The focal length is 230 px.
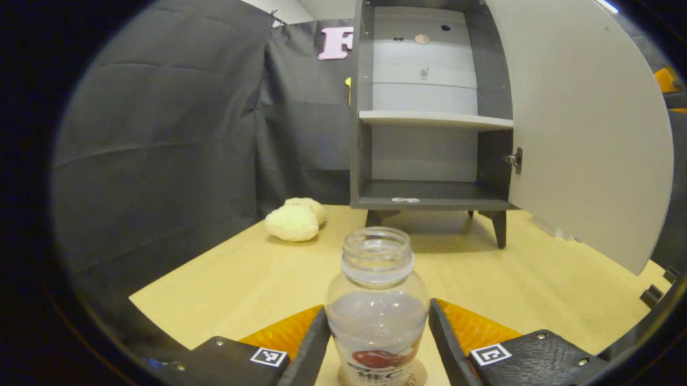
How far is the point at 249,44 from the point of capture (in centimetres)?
101.6

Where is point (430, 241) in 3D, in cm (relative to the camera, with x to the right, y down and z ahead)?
(23.1, 14.9, 54.8)

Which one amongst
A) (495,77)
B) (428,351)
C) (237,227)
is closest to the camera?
(428,351)

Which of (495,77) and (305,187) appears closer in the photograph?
(495,77)

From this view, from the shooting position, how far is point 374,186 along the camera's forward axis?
62.9 centimetres

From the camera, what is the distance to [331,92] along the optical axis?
3.875 ft

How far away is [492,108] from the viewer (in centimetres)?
50.2

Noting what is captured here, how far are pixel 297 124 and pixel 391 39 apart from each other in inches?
29.37

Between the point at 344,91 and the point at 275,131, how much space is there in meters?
0.490

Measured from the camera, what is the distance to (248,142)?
117.2 centimetres

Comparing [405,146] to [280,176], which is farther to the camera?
[280,176]

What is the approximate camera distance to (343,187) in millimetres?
1214

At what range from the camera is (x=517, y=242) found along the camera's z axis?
464 millimetres

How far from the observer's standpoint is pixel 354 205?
49.7cm

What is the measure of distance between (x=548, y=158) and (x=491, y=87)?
1.244ft

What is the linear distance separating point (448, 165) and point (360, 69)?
0.462 m

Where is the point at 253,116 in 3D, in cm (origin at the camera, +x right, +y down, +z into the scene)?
(-55.7, -51.5, 118.9)

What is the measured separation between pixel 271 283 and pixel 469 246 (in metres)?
0.486

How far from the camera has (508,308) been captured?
250mm

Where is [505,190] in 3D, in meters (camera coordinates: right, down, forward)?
(0.412, -0.006, 0.457)

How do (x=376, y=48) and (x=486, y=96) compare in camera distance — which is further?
(x=376, y=48)

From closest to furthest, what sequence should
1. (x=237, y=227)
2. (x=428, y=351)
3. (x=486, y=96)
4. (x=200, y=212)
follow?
(x=428, y=351) → (x=486, y=96) → (x=200, y=212) → (x=237, y=227)

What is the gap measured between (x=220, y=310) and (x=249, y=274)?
0.140 meters
